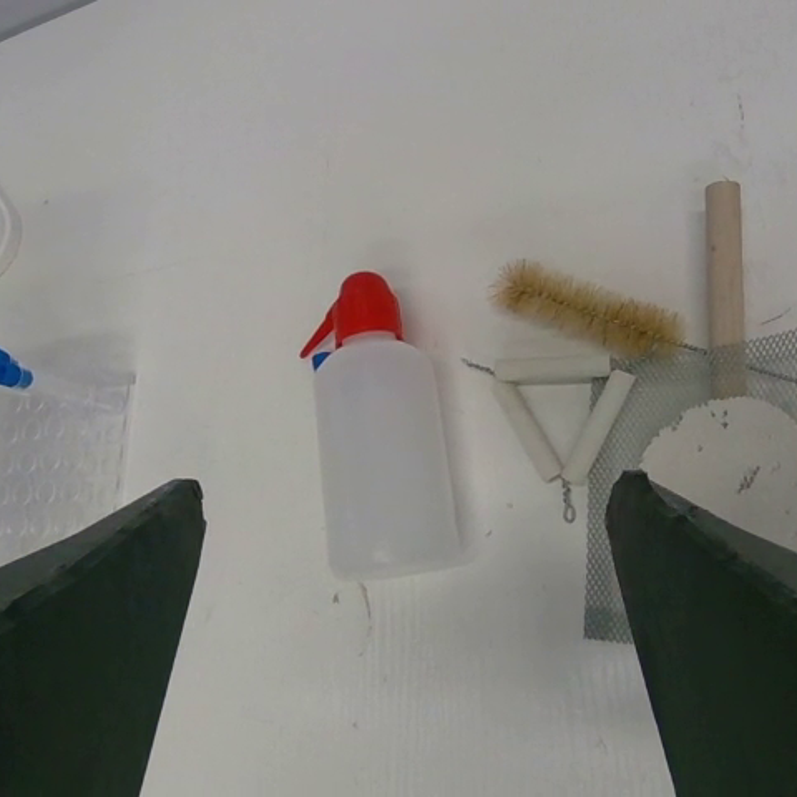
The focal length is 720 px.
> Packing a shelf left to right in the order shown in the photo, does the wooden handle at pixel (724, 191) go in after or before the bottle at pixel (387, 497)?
after
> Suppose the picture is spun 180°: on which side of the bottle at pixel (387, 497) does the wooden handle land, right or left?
left
